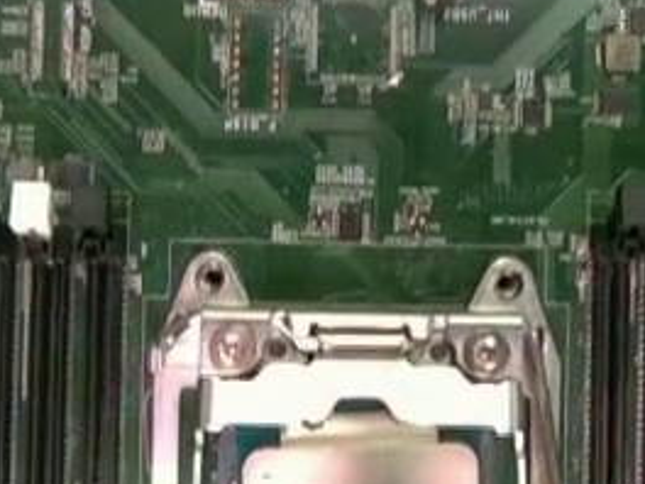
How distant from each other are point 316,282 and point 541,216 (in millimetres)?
44

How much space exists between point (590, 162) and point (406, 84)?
0.038 m

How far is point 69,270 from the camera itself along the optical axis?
0.178 m

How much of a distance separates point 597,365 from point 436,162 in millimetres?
48

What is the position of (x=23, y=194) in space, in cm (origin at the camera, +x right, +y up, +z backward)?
(-5.1, 0.8, -16.4)

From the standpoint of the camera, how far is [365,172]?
0.183 meters

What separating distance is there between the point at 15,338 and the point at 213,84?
0.195 feet

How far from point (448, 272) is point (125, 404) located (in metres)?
0.065

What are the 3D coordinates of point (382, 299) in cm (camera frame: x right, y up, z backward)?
(1.1, -1.1, -18.3)

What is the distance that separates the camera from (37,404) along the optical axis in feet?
0.589

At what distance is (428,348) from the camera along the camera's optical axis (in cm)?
17.8

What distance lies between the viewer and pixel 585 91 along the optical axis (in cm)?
18.4

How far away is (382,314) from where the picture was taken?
17.9 cm

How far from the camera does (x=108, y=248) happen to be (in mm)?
172

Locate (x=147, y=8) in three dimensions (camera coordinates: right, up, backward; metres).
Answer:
(-0.033, 0.044, -0.182)

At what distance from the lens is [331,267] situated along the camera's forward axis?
0.601ft

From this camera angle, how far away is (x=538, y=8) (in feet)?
0.601

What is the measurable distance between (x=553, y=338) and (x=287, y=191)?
5.7cm
